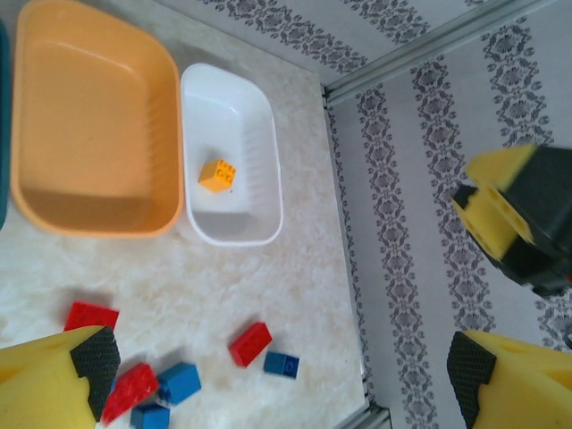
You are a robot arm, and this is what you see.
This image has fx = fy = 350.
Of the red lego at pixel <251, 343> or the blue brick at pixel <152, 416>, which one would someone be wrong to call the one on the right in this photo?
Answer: The blue brick.
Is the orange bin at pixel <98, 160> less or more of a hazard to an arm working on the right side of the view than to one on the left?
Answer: Less.
